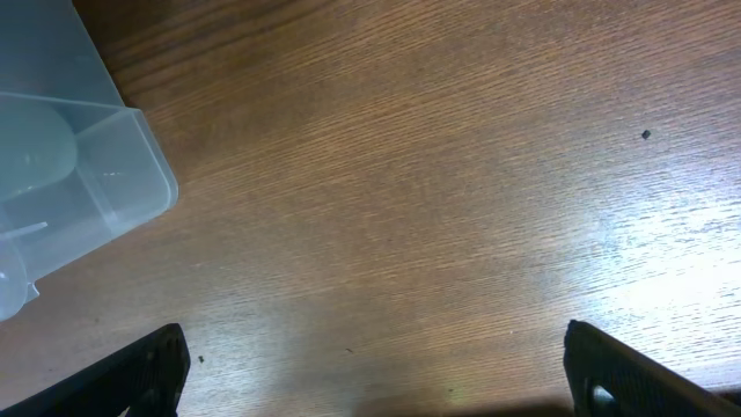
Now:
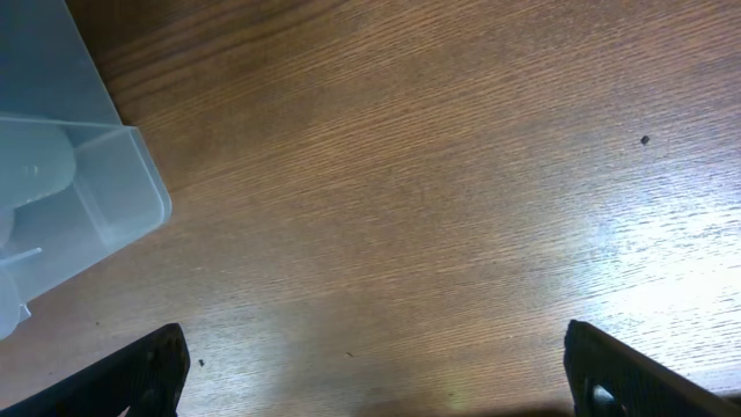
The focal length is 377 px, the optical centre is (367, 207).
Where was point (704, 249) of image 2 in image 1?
[705, 244]
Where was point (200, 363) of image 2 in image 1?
[200, 359]
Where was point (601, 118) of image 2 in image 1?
[602, 113]
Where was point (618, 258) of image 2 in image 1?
[619, 254]
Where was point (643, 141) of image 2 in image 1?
[644, 136]
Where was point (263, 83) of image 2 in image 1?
[262, 78]
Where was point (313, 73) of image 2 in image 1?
[312, 68]
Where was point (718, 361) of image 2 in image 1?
[718, 357]
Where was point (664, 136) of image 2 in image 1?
[665, 130]
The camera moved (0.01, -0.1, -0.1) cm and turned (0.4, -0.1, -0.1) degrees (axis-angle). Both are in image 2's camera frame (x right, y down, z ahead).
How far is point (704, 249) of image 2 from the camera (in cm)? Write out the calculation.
Same point in image 1: (705, 244)
Lens distortion: small
With the camera's turn undone = (705, 244) rotated by (-0.4, 0.1, 0.1) degrees = (706, 247)
Disparity in x = 706 - 704 = 2 px, too small to triangulate
Estimated depth ~ 22.2 cm
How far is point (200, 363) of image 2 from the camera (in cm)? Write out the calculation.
Same point in image 1: (200, 359)
Lens distortion: small
With the camera's turn undone = (200, 359) rotated by (-0.4, 0.1, 0.1) degrees = (200, 362)
Disparity in y = 362 - 363 = -1 px, too small to triangulate
Estimated depth ~ 31.7 cm
